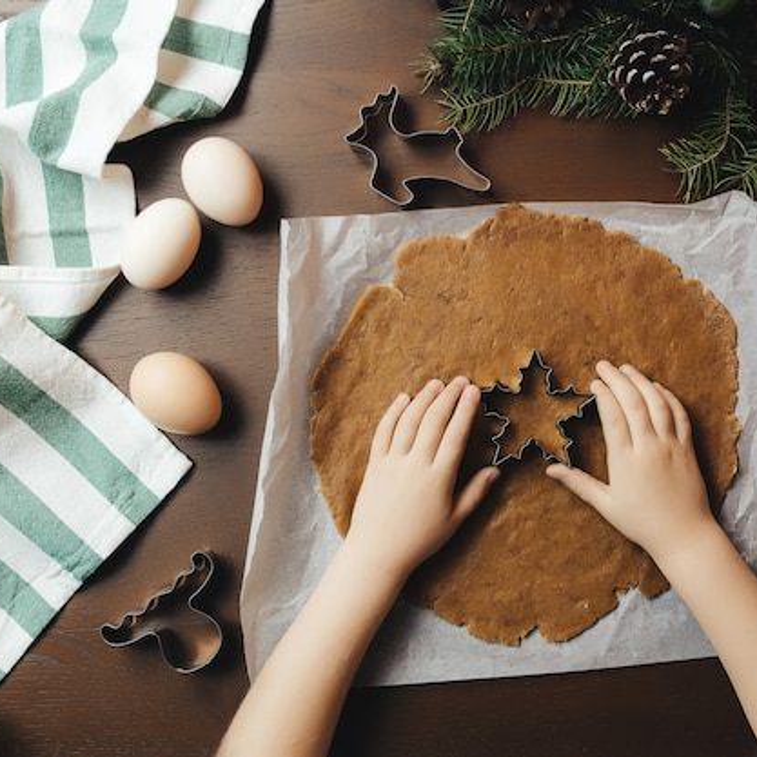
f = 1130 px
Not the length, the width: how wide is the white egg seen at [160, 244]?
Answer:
1.7 in
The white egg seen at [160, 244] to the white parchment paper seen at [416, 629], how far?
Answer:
11.0 in
